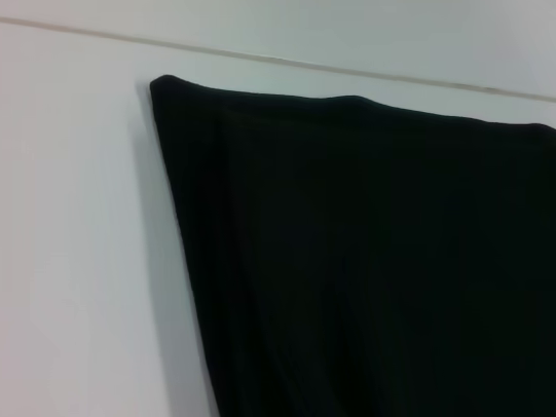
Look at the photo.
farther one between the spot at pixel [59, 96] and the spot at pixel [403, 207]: the spot at pixel [403, 207]
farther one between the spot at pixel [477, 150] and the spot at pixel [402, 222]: the spot at pixel [477, 150]
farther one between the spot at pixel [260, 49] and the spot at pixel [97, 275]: the spot at pixel [260, 49]
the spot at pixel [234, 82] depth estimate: 326 millimeters
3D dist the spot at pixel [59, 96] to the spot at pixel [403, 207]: 174 millimeters
